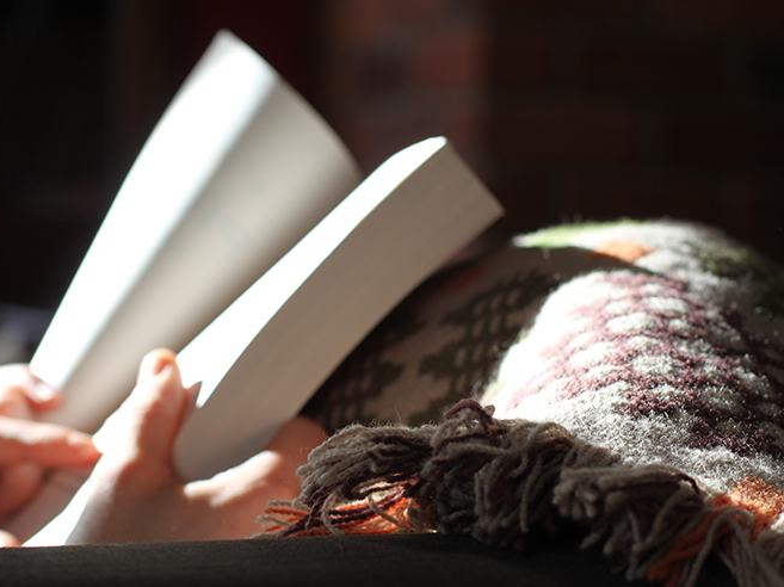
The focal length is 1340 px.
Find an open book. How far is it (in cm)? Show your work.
Pixel: (246, 265)
Edges: (10, 526), (443, 140)
Size in pixels = sqrt((443 - 10)^2 + (526 - 140)^2) = 580 px
Physical size ≈ 18.5 cm
Distance = focal length * physical size / size in pixels = 1340 * 18.5 / 580 = 42.7 cm
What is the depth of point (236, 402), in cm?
39.4
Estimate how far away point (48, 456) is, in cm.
40.4
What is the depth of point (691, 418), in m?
0.337
